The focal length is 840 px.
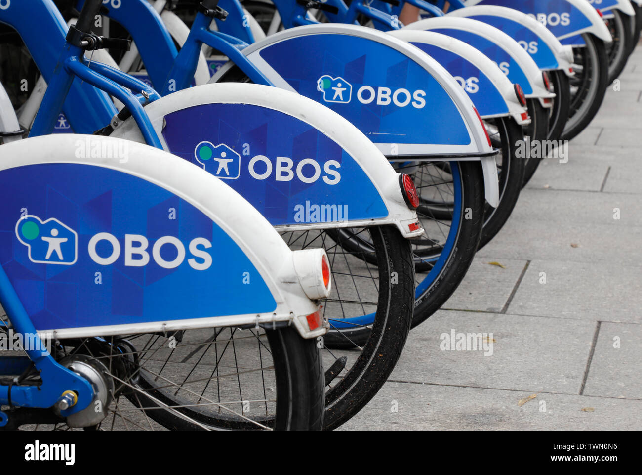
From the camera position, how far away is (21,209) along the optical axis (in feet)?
6.61

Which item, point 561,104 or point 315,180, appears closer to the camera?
point 315,180

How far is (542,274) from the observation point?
4.47 meters

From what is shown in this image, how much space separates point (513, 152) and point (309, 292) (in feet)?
8.34

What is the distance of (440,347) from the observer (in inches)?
142

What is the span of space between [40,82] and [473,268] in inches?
96.1

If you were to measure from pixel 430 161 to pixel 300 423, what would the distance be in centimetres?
199

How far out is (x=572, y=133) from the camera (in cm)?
720

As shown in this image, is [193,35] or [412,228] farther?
[193,35]

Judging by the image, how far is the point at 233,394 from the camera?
3.01 m

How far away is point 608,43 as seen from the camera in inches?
336

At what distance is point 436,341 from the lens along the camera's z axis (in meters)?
3.67

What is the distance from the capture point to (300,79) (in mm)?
3643

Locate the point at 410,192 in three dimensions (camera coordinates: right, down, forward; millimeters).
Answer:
(292, -147, 2734)

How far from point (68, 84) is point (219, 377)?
46.1 inches

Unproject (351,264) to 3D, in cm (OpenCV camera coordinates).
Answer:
(16, 14, 432)

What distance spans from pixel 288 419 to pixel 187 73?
1.97 m

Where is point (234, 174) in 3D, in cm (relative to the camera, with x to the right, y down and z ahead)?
(-29, -21, 284)

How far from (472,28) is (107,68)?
249 cm

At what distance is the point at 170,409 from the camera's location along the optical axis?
2.31 m
